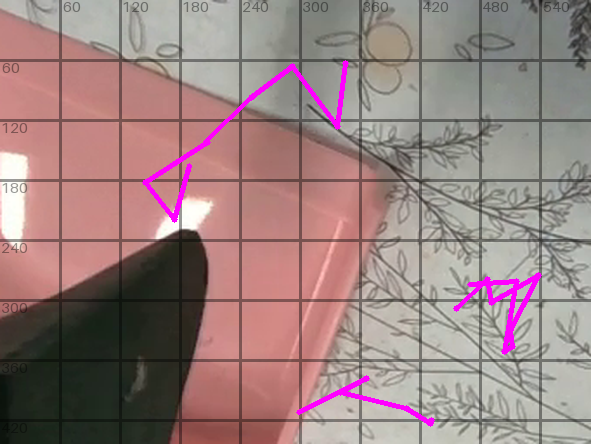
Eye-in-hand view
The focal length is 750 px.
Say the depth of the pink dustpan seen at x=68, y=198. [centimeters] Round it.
22 cm
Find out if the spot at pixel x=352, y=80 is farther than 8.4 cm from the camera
yes
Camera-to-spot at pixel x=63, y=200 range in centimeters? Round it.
22 cm
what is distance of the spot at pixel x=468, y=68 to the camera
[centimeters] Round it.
15 cm
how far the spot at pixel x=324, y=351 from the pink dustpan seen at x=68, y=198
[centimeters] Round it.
8 cm
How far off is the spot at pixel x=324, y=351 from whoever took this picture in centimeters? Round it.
21 cm
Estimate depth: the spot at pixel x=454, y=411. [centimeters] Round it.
21 cm
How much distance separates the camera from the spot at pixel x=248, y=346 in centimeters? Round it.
22 cm
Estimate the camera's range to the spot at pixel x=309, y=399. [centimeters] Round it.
21 cm
